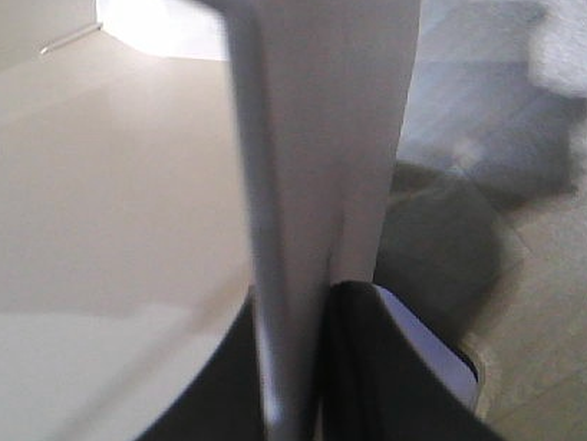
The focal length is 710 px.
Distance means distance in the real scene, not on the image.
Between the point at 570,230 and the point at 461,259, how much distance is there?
10.8cm

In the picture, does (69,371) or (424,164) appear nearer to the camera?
(69,371)

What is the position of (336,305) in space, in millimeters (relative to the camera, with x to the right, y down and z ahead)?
(6, 12, 107)

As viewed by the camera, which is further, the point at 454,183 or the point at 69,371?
the point at 454,183

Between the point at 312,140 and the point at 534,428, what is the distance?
72.0 centimetres

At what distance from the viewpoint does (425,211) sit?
719 millimetres

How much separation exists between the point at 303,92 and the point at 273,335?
32 millimetres

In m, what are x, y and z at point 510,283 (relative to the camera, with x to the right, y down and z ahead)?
(0.214, 0.062, 0.708)

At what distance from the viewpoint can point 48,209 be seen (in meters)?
0.34

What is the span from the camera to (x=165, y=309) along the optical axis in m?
0.28

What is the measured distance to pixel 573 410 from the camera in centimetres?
72.1

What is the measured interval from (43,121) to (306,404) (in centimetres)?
37.5

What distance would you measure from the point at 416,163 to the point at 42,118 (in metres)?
0.39

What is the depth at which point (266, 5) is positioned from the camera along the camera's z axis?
7.4cm

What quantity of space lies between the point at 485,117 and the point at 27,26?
41.5cm

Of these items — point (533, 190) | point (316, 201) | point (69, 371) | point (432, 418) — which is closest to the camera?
point (432, 418)

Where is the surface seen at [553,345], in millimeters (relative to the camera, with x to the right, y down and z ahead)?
(255, 121, 710)

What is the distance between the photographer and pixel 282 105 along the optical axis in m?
0.08

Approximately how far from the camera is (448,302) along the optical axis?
742 millimetres

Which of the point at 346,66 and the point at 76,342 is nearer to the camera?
the point at 346,66

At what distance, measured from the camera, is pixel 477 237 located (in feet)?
2.32

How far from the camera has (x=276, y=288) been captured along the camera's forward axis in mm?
94

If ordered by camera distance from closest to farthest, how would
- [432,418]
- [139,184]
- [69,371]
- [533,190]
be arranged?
[432,418] < [69,371] < [139,184] < [533,190]
